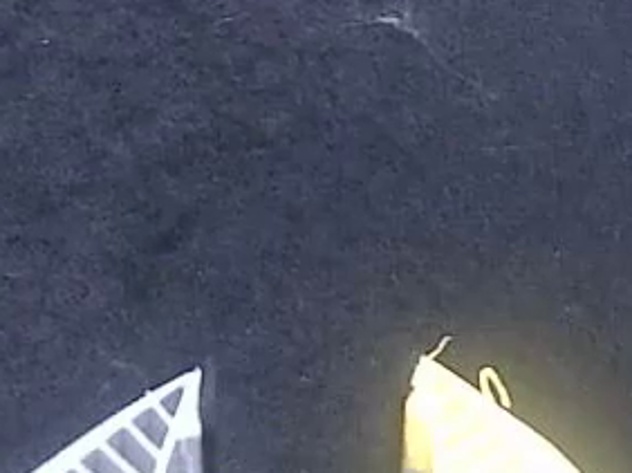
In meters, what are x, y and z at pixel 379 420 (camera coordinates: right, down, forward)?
(0.013, 0.038, 0.207)

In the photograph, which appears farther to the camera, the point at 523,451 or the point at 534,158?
the point at 534,158

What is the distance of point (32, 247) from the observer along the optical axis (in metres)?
0.191

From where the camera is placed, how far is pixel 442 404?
0.425 feet

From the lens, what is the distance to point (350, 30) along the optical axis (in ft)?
0.828

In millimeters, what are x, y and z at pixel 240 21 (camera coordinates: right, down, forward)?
(-17, -50, 238)

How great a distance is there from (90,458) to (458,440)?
43 millimetres

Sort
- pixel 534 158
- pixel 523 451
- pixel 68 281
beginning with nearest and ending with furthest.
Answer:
1. pixel 523 451
2. pixel 68 281
3. pixel 534 158

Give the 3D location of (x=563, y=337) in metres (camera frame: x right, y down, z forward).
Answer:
(0.058, 0.024, 0.239)

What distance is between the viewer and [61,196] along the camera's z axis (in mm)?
199

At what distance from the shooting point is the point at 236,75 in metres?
0.230

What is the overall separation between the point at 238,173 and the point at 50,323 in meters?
0.054

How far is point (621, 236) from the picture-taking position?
0.862 ft

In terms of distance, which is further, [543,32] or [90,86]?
[543,32]

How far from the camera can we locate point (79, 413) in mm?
182

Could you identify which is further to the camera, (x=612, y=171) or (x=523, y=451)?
(x=612, y=171)

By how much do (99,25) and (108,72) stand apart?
1.2 centimetres

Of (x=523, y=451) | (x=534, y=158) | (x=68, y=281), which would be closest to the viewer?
(x=523, y=451)

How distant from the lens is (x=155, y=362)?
19.2 centimetres

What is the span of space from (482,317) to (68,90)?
4.06 inches

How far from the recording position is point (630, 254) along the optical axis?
0.856 ft

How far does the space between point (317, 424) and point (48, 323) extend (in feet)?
0.182

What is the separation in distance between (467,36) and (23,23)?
0.117 m
